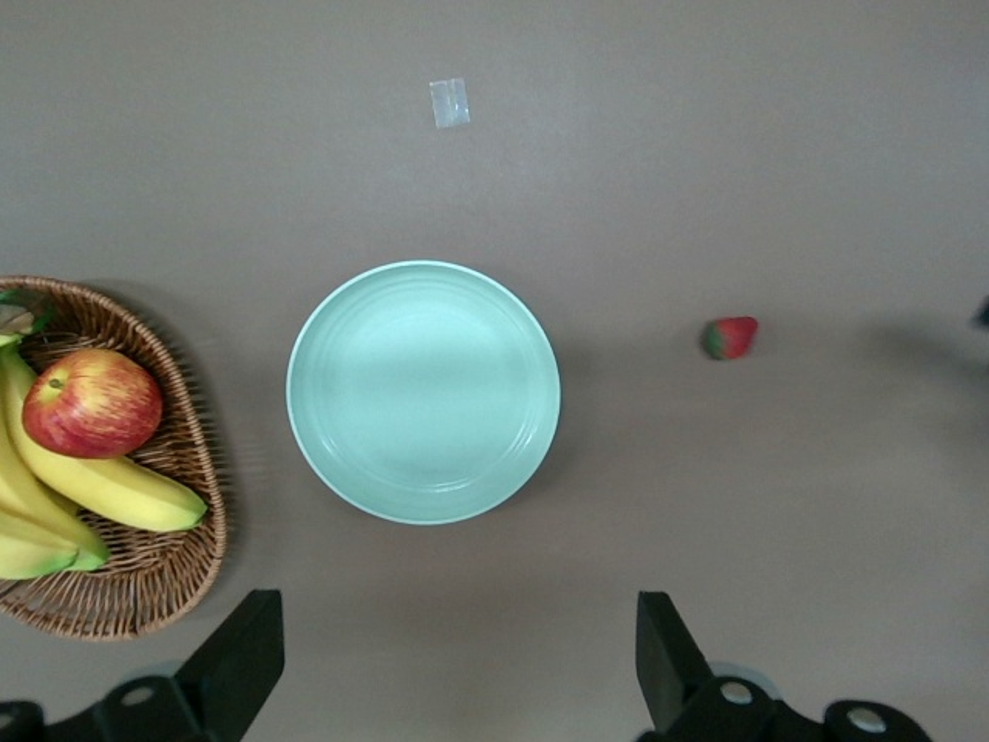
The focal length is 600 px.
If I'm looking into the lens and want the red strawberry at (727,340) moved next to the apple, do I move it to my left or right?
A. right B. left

A.

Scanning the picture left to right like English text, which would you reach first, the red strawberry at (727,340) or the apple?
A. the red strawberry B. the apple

B.

